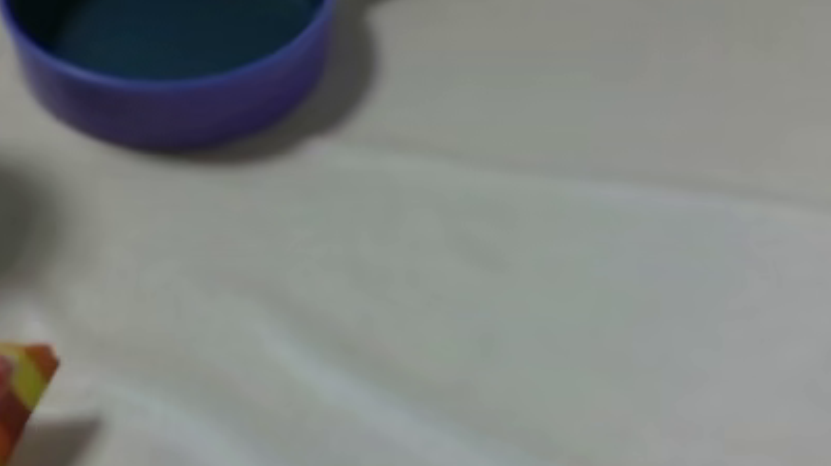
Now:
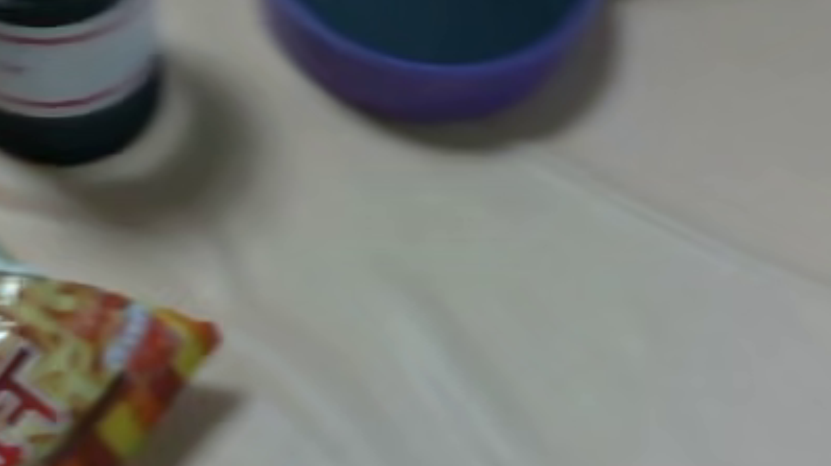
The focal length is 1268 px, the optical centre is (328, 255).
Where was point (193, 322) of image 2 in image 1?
[25, 348]
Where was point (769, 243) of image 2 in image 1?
[561, 163]
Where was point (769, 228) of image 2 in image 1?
[557, 151]
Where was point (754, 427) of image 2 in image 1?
[598, 315]
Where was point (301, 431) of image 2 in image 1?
[165, 437]
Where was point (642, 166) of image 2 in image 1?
[426, 131]
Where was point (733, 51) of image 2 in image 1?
[480, 23]
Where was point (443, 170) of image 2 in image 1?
[244, 181]
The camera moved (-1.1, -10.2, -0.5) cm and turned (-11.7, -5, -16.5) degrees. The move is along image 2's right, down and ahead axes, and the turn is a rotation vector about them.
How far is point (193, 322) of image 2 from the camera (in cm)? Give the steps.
Same point in image 1: (25, 348)
Lens distortion: small
Without the rotation = (25, 348) rotated by (11.7, 5, 16.5) degrees = (159, 18)
Shift in y = 18 - 322 = -304 px
Pixels from centre = 18 - 255 = -237 px
Depth = (focal length * move down - pixels from centre * move ahead) / shift = (1268 * (-10.2) - (-237) * (-0.5)) / (-304) = (-12933.6 - 118.5) / (-304) = -13052.1 / (-304) = 42.9 cm
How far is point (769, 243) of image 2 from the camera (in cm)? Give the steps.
Same point in image 1: (561, 163)
Lens distortion: small
Without the rotation = (561, 163) rotated by (11.7, 5, 16.5) degrees = (742, -15)
Shift in y = -15 - 243 = -258 px
Pixels from centre = -15 - 255 = -270 px
Depth = (focal length * move down - pixels from centre * move ahead) / shift = (1268 * (-10.2) - (-270) * (-0.5)) / (-258) = (-12933.6 - 135) / (-258) = -13068.6 / (-258) = 50.7 cm
